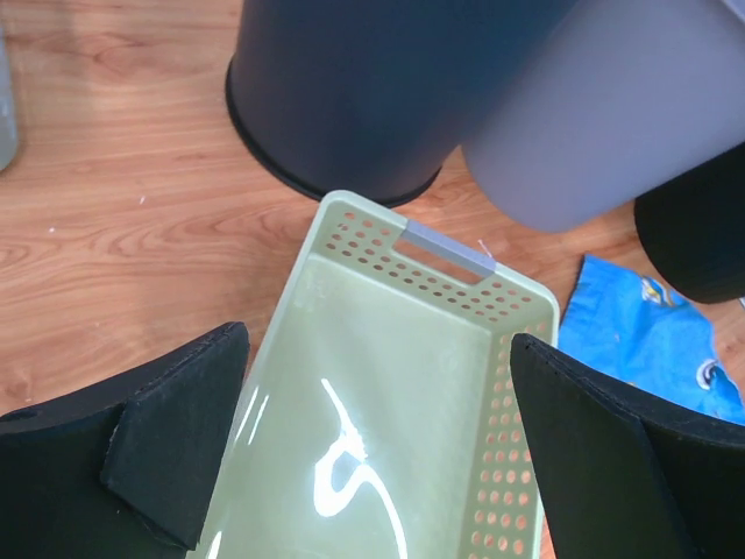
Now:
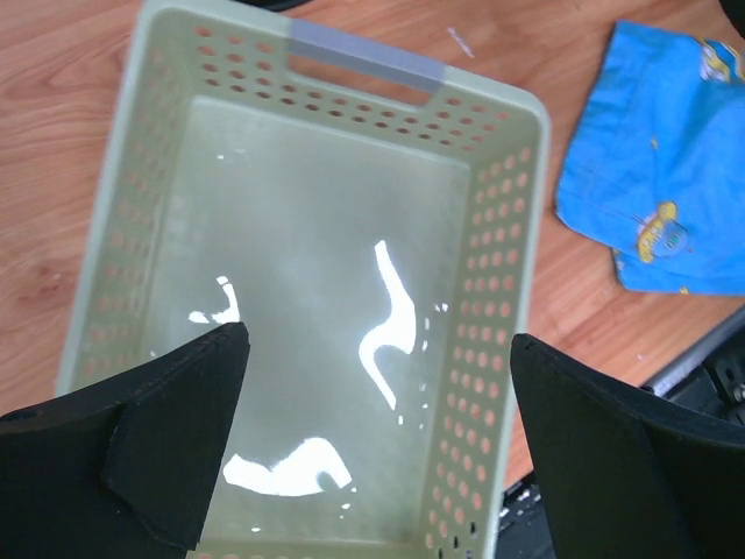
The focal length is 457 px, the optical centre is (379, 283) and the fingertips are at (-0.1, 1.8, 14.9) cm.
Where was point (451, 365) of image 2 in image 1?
[477, 487]
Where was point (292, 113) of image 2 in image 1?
[376, 276]
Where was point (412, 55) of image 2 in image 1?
[475, 251]
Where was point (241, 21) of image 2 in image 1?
[378, 214]
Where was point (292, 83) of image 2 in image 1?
[390, 256]
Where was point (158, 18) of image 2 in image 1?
[331, 204]
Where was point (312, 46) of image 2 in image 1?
[418, 236]
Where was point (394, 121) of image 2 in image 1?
[448, 292]
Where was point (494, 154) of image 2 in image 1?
[514, 325]
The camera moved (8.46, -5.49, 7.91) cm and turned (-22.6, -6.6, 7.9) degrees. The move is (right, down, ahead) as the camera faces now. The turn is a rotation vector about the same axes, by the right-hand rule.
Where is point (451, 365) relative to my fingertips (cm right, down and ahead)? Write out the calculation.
In image 1: (477, 487)
Lens distortion: small
Without the rotation = (477, 487) rotated by (22.6, 6.6, -7.9) degrees = (537, 280)
Disparity in x = 537 - 451 = 86 px
Pixels from centre = 537 - 379 = 158 px
Depth = (focal length × move right - pixels from centre × move ahead) / disparity = (457 × 8.46 - 158 × 7.91) / 86 = (3866.22 - 1249.78) / 86 = 2616.44 / 86 = 30.4 cm
Right of the camera = (x - centre x) × depth / focal length = (451 - 379) × 30.4 / 457 = 4.8 cm
Down from the camera = (y - centre y) × depth / focal length = (365 - 283) × 30.4 / 457 = 5.5 cm
Offset = (right, down, depth) - fingertips = (4.8, 5.5, 30.4) - (-0.1, 1.8, 14.9) = (4.9, 3.7, 15.5) cm
Between the fingers? no
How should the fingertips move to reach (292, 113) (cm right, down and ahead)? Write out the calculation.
In image 1: (376, 276)
Lens distortion: small
Without the rotation = (376, 276) rotated by (22.6, 6.6, -7.9) degrees = (417, 81)
Disparity in x = 417 - 292 = 125 px
Pixels from centre = 417 - 379 = 38 px
Depth = (focal length × move right - pixels from centre × move ahead) / disparity = (457 × 8.46 - 38 × 7.91) / 125 = (3866.22 - 300.58) / 125 = 3565.64 / 125 = 28.5 cm
Right of the camera = (x - centre x) × depth / focal length = (292 - 379) × 28.5 / 457 = -5.4 cm
Down from the camera = (y - centre y) × depth / focal length = (113 - 283) × 28.5 / 457 = -10.6 cm
Offset = (right, down, depth) - fingertips = (-5.4, -10.6, 28.5) - (-0.1, 1.8, 14.9) = (-5.3, -12.4, 13.6) cm
Between the fingers? no
